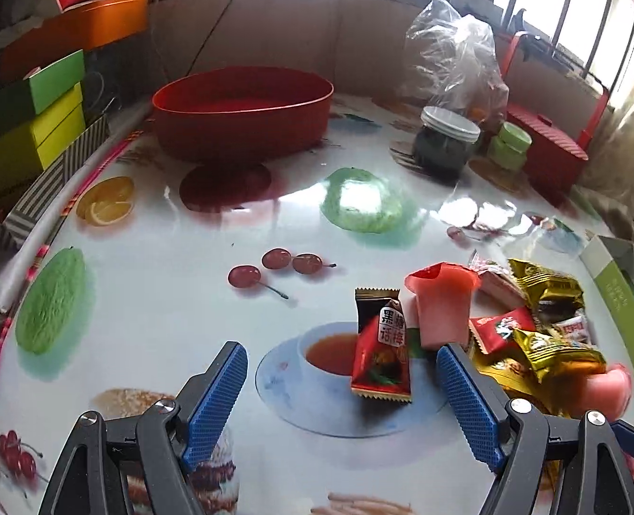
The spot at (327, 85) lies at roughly 0.317 m from the camera.
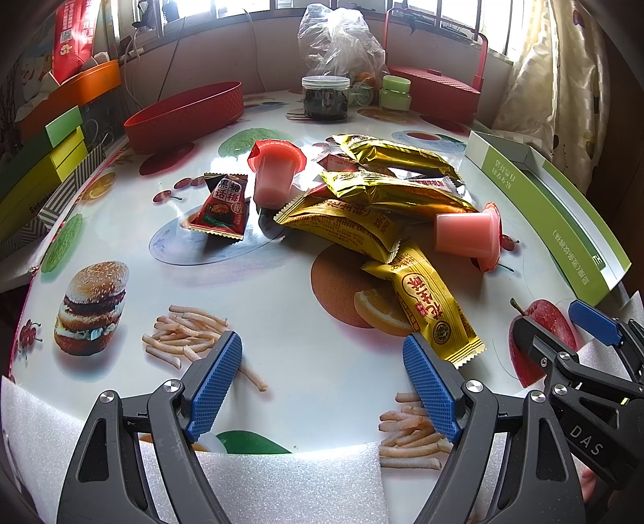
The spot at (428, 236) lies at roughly 0.166 m from the camera.
